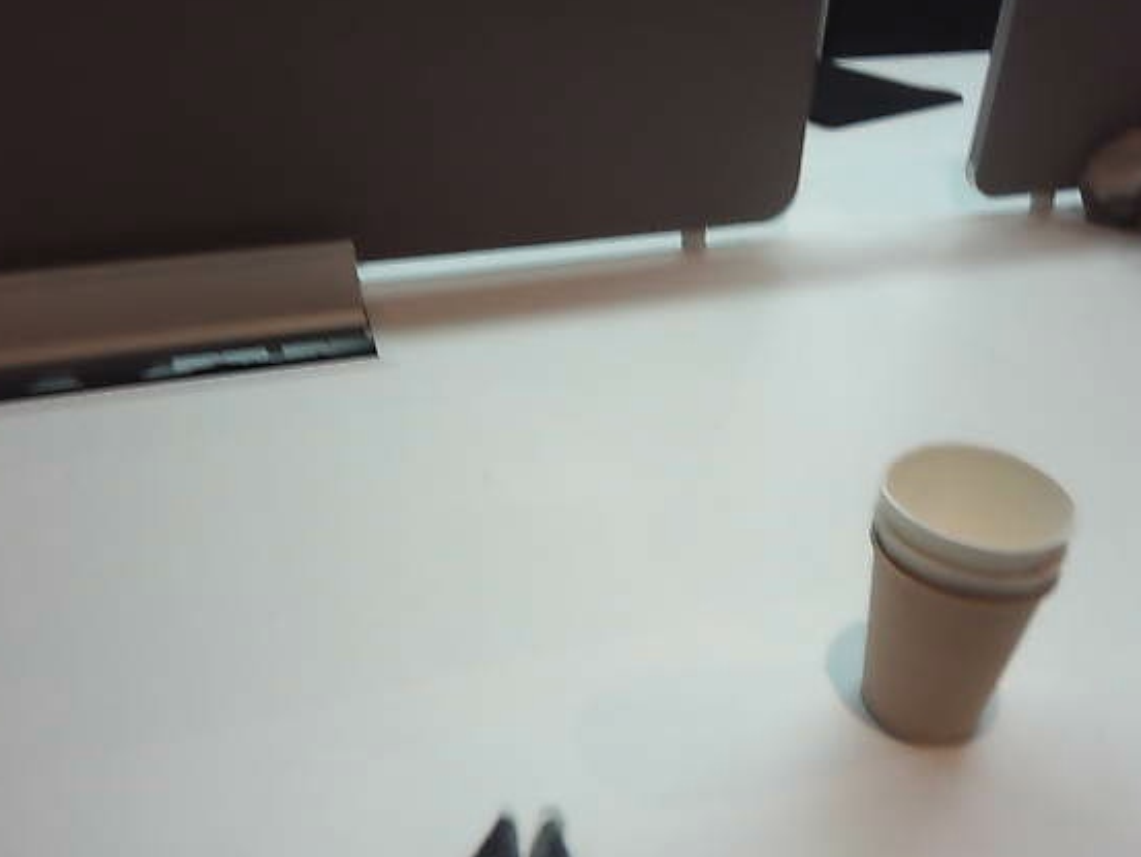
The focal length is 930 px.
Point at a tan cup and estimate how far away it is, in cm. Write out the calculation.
Pixel: (1007, 511)
Endpoints: (921, 741), (988, 452)
Size in the image = √((988 − 921)² + (741 − 452)²) = 297 px
Real size ≈ 12.9 cm
Distance from the camera = focal length × real size ÷ size in the image = 930 × 12.9 ÷ 297 = 40.4 cm
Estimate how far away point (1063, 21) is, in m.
0.844
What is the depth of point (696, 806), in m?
0.385
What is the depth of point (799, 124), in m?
0.831
